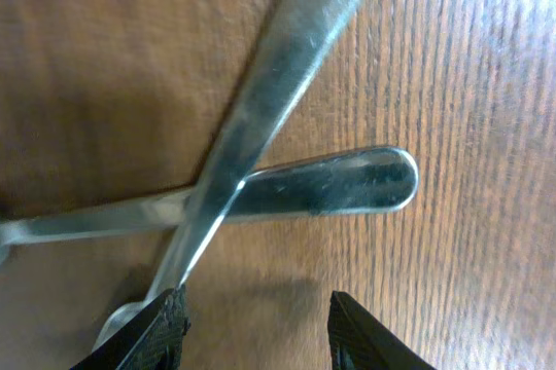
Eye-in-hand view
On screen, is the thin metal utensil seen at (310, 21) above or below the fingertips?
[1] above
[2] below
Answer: 1
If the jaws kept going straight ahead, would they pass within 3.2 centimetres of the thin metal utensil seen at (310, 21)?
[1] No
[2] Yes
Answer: 1
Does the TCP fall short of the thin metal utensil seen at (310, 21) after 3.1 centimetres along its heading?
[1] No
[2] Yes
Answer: 1
